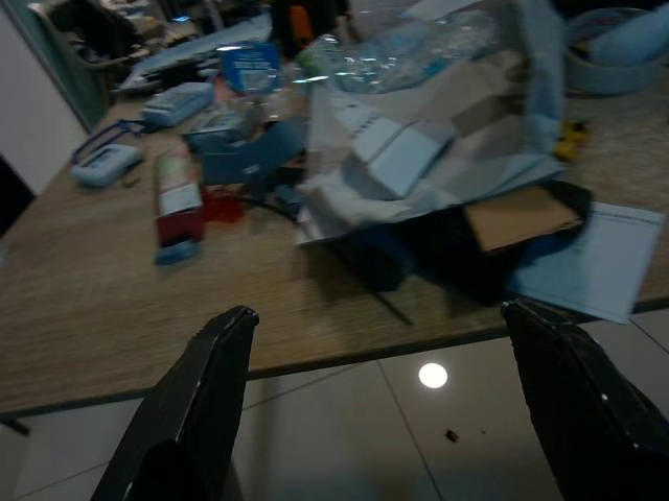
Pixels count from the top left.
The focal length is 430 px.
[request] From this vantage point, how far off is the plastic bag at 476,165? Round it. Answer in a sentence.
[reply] It's roughly 0.25 m from the lens.
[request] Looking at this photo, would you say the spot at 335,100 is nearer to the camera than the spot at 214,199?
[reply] Yes
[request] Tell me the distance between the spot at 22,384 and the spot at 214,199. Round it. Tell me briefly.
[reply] Somewhere around 0.18 m.
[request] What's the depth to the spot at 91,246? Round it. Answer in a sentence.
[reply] The spot at 91,246 sits about 0.37 m away.
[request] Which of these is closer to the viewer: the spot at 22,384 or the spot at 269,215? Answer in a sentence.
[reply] The spot at 22,384 is the nearer one.
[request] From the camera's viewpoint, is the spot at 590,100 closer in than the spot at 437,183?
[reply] No
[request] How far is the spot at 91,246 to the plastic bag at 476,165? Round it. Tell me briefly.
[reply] 0.32 m or so.
